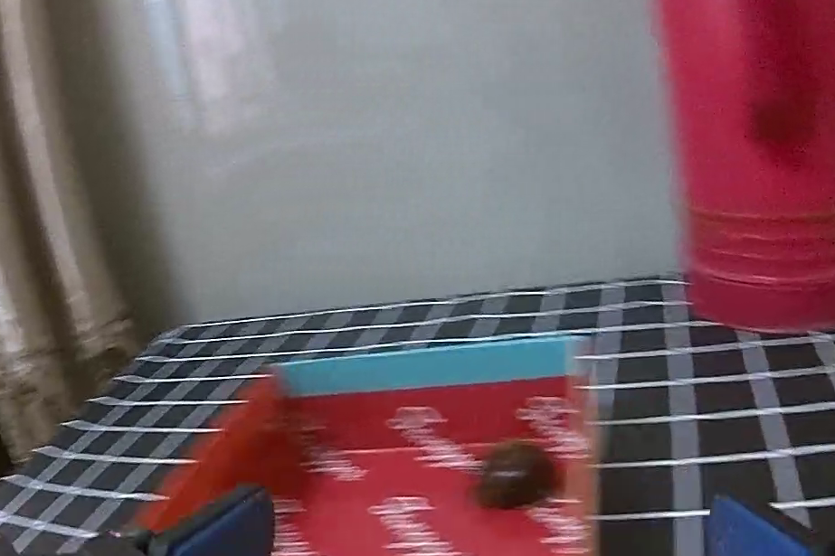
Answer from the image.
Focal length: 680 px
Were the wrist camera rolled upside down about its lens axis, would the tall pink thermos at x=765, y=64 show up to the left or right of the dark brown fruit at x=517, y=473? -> left
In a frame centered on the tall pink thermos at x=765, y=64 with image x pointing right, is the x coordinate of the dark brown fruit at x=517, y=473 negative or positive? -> negative
